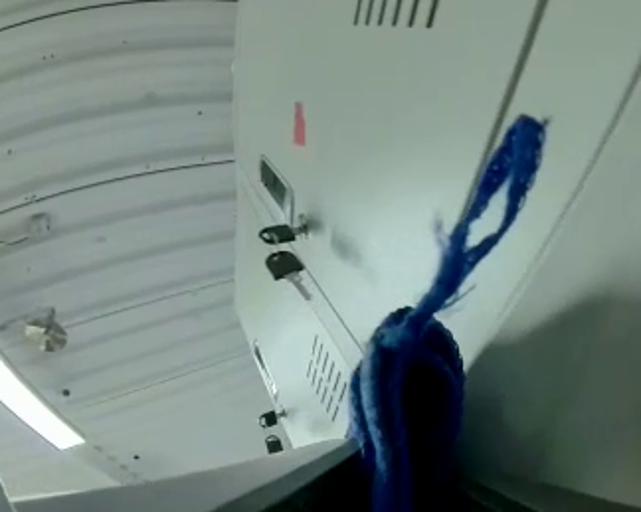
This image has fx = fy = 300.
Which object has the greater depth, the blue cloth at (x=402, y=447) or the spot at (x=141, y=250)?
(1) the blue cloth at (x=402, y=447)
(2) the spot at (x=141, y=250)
(2) the spot at (x=141, y=250)
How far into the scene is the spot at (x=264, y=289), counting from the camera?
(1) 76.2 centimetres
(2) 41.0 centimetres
(2) 41.0 centimetres
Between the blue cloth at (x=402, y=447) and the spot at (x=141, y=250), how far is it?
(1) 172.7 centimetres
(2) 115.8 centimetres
(1) 172.7 centimetres
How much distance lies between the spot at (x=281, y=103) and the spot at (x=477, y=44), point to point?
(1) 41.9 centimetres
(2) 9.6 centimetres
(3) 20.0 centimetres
(3) 20.0 centimetres
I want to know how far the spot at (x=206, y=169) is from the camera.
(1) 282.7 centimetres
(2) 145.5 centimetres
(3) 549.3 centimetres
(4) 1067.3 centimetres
(2) 145.5 centimetres
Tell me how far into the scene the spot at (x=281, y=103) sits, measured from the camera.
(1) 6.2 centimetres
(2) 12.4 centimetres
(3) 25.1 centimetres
(3) 25.1 centimetres
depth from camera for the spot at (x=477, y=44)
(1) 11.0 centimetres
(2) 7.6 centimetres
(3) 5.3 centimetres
(2) 7.6 centimetres
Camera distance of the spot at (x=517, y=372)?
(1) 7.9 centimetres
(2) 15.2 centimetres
(1) 7.9 centimetres
